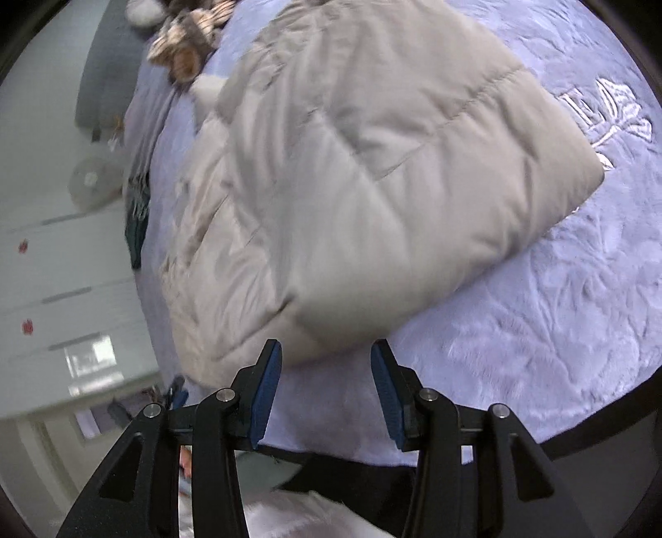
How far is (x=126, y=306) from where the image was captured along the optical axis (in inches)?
57.18

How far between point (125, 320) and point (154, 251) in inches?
49.32

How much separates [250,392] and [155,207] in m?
0.772

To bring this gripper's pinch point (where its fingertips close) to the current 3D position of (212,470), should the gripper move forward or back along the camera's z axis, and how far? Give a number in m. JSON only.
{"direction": "back", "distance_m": 0.084}

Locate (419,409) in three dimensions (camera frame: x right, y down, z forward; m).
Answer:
(0.031, 0.041, 0.071)

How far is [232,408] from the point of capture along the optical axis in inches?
2.89

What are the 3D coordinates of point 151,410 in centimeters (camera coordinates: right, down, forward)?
(-6.1, 4.5, 6.5)

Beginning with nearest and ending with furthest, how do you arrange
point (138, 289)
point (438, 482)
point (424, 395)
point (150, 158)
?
point (438, 482) < point (424, 395) < point (150, 158) < point (138, 289)

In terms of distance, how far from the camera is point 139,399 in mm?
1429

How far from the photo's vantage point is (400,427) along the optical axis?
69mm

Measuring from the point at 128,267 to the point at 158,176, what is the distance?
1391 millimetres

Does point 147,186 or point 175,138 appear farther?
point 147,186

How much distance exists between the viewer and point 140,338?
1.473m

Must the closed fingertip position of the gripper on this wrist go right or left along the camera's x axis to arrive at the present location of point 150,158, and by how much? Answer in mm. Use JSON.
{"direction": "left", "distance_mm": 583}

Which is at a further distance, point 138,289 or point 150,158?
point 138,289

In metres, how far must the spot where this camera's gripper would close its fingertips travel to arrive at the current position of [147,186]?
0.896

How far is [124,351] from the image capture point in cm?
137.2

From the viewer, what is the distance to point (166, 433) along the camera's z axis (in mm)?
61

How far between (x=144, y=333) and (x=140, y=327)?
2.02 inches

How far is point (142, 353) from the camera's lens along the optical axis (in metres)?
1.454

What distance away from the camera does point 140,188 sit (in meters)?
0.674

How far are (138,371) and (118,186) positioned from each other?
150.2 centimetres

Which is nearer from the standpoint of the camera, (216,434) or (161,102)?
(216,434)

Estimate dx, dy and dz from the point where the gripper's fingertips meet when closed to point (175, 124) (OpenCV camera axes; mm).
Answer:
(-374, -435, 338)

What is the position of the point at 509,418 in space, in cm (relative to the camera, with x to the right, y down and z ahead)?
(6.0, 4.4, 5.7)

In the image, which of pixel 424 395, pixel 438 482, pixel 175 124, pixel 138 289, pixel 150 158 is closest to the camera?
pixel 438 482

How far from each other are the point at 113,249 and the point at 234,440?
2143mm
